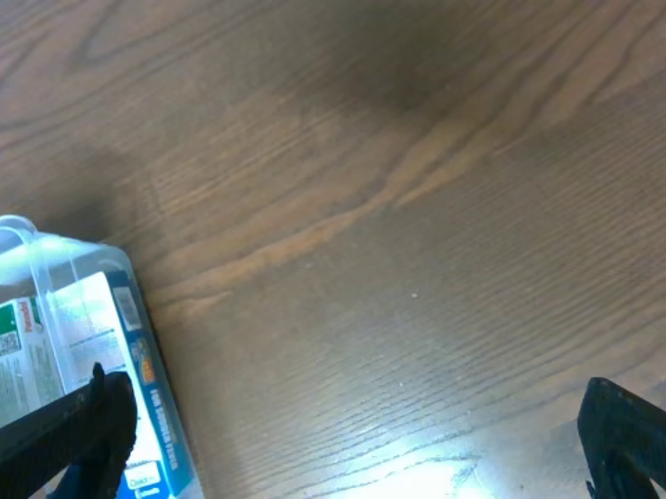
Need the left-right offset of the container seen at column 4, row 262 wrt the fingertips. 11.1 inches left to line up with the container seen at column 4, row 262.
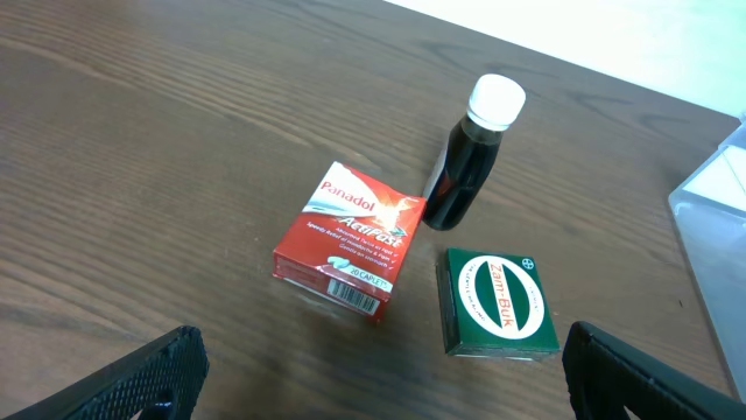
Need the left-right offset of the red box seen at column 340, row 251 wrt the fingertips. 0.8 inches left to line up with the red box seen at column 340, row 251.
